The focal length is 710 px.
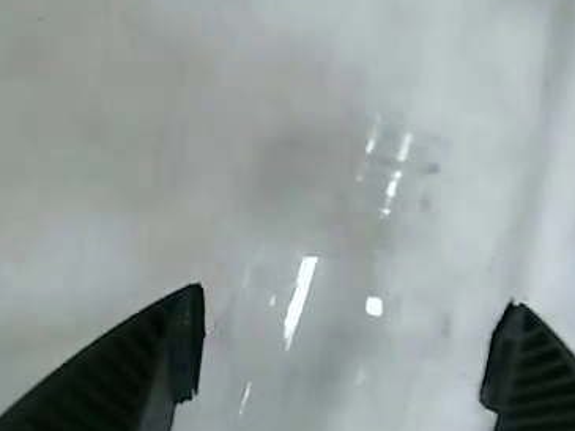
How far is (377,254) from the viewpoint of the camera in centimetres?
14.9

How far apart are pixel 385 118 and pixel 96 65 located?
0.059m

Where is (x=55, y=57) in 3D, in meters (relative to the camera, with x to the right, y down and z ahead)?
(-0.046, -0.032, 0.141)

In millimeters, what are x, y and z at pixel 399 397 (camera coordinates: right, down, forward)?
(25, 40, 157)

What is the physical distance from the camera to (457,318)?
5.98 inches

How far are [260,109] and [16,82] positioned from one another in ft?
0.163

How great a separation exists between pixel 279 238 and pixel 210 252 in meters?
0.015

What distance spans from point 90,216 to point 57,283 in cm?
1.7

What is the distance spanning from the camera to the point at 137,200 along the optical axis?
148mm

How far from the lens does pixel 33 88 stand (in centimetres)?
14.3

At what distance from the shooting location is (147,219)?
0.149m

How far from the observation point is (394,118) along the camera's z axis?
14.3cm

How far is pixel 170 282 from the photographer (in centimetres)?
15.2

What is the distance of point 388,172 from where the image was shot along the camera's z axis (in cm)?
14.5

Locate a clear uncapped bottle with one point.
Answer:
[342, 285]
